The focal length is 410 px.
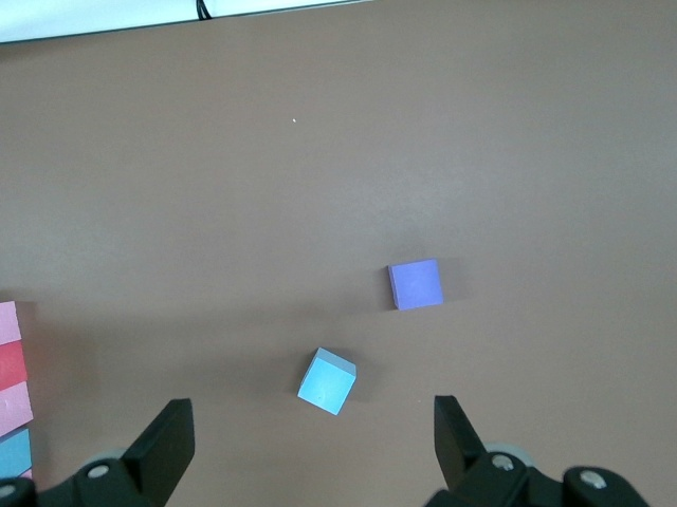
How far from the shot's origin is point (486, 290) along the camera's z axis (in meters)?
0.598

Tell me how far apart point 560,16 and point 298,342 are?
60.9 cm

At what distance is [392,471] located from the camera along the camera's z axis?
605 millimetres

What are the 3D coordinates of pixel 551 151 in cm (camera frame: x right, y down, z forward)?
(30.6, -15.1, 59.2)

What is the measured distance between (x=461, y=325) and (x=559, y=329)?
143mm

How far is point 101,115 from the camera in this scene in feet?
1.981

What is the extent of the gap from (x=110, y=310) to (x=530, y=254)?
0.627m

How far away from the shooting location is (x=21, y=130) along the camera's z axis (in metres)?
0.607

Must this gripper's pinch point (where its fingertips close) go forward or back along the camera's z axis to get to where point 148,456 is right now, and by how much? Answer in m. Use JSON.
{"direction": "back", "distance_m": 0.050}

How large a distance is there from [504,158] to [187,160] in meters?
0.464

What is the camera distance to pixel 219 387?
60.7 cm

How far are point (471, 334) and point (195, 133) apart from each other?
502 millimetres

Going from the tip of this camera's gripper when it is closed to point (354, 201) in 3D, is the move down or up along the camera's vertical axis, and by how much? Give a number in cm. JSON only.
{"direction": "up", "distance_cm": 13.9}

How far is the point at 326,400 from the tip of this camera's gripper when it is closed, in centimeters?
40.6

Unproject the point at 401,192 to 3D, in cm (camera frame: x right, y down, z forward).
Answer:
(8.8, -9.1, 59.8)

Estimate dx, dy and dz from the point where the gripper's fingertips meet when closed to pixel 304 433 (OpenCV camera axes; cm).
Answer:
(-4.4, 20.6, 44.2)

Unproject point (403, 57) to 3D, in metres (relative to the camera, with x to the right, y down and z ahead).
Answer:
(0.091, -0.289, 0.594)

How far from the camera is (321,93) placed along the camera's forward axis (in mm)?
597

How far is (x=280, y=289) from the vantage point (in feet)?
1.978

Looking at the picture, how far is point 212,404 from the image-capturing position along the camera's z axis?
607mm

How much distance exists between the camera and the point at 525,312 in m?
0.597

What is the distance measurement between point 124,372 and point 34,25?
0.521 metres
